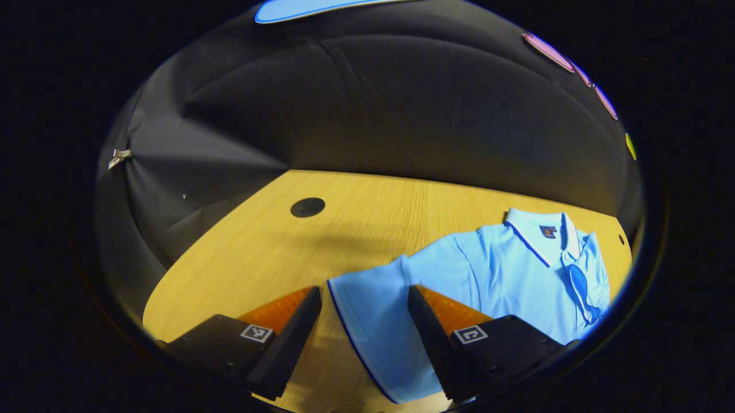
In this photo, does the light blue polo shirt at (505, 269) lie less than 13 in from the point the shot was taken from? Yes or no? Yes.
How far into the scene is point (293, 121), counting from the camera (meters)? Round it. ~0.24 m.
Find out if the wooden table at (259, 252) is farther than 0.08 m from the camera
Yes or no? Yes.
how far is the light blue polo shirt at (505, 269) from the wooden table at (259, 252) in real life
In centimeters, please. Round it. ~28 cm.
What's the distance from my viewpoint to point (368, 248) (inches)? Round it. ~8 in.
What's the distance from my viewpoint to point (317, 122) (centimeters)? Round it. ~23 cm.
